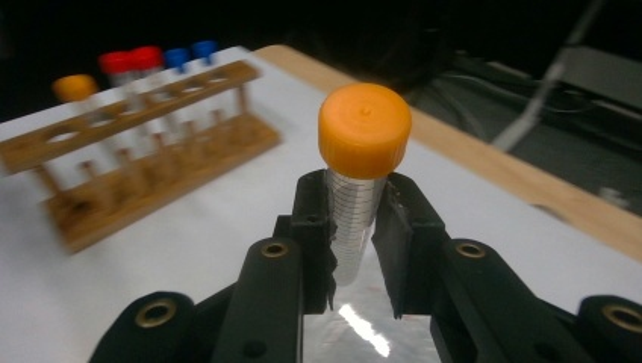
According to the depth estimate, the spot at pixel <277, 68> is five hundred forty-six millimetres from the camera.
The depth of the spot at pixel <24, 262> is two hundred eighty millimetres.
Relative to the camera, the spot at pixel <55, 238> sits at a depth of two hundred ninety-eight millimetres.
